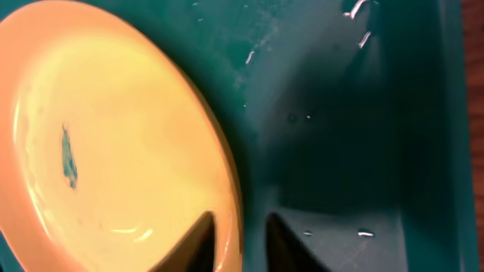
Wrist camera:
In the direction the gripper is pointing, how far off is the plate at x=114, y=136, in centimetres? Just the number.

4.6

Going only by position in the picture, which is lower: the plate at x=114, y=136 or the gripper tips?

the gripper tips

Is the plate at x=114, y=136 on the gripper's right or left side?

left

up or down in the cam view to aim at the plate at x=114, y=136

up

